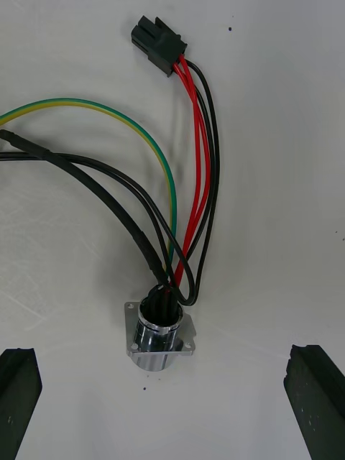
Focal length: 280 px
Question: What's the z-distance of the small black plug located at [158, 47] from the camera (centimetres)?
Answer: 12.9

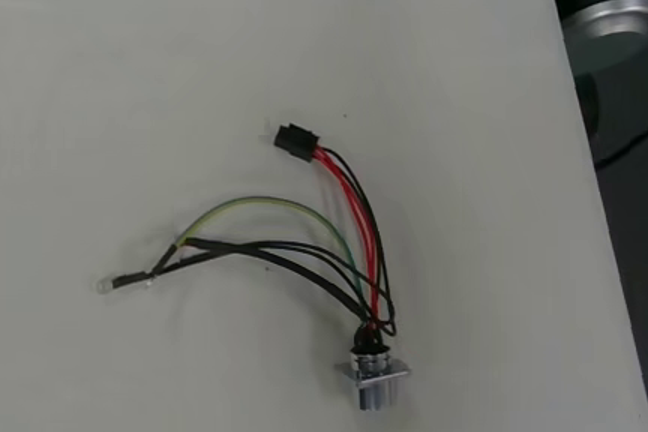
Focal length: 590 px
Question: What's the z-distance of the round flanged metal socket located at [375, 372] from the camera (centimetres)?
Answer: 30.0

